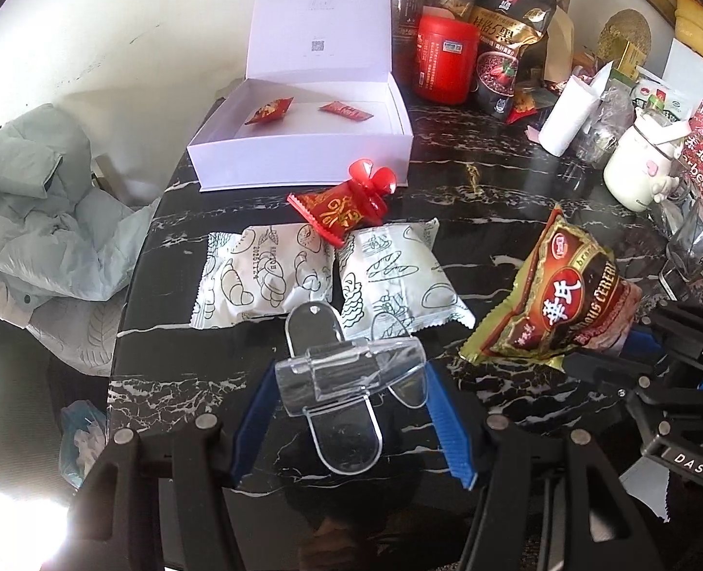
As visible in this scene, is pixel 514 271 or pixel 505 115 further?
pixel 505 115

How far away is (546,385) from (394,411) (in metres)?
0.12

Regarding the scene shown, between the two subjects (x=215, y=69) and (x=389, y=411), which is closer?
(x=389, y=411)

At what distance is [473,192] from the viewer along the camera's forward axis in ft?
0.96

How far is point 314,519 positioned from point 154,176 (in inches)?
35.35

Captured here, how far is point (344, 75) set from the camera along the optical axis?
0.37 m

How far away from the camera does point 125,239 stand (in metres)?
0.54

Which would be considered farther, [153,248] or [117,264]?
[117,264]

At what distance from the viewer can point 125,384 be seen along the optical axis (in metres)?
0.17

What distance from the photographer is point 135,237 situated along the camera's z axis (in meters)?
0.55

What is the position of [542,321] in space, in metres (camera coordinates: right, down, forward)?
(0.083, 0.016, 0.110)

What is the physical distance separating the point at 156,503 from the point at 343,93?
499mm

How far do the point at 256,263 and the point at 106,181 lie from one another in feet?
2.87

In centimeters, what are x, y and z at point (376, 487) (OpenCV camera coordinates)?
(1.5, 12.1, 14.9)

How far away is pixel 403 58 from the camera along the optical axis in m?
0.39

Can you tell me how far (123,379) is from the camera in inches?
6.95

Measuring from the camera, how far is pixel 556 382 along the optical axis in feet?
0.59
